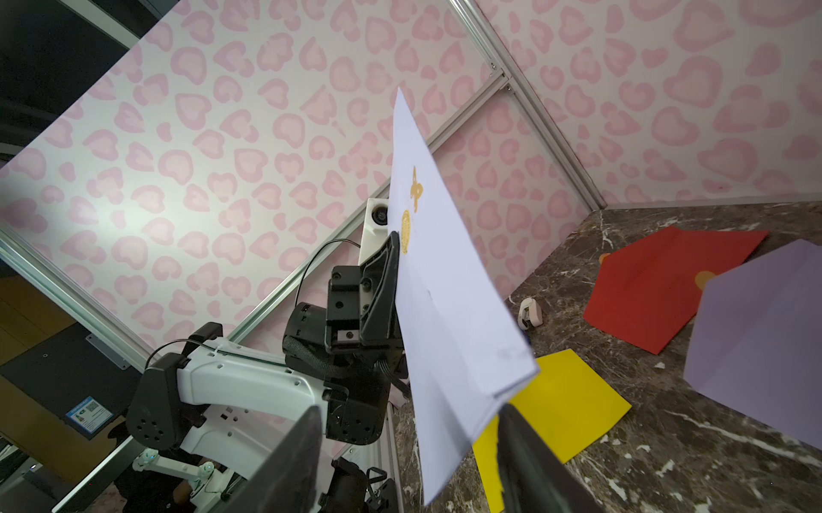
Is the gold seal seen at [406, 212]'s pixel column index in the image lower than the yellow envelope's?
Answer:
yes
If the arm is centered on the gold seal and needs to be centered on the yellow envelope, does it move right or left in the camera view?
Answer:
right
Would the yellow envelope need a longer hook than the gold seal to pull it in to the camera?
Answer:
yes
